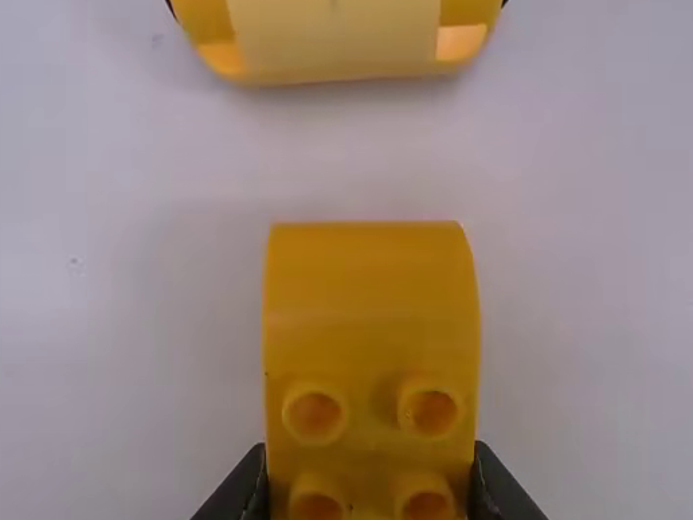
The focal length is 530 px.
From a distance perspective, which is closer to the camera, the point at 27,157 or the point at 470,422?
the point at 470,422

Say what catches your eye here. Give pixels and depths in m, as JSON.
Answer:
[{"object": "yellow block", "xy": [371, 304], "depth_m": 0.074}]

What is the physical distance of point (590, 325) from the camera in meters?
0.113

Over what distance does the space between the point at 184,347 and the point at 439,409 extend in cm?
6.7

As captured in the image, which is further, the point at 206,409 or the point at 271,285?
the point at 206,409

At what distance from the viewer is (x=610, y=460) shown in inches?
4.54

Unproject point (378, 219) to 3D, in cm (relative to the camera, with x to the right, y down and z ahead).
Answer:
(0.7, -0.9, 11.4)

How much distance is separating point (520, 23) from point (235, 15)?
0.197 feet

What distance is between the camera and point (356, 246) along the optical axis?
8.0 cm

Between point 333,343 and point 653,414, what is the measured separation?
3.32 inches

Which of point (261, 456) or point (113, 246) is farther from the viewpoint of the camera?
point (113, 246)

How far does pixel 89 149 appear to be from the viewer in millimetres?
116

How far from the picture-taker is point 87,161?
0.117m

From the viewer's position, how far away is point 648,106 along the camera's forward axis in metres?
0.109

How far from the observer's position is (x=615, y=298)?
112mm

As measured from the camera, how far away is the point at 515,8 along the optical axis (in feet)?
0.356

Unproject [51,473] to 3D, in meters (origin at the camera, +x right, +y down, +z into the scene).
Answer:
(-0.071, 0.051, 0.124)

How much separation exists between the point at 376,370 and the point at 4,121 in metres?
0.101
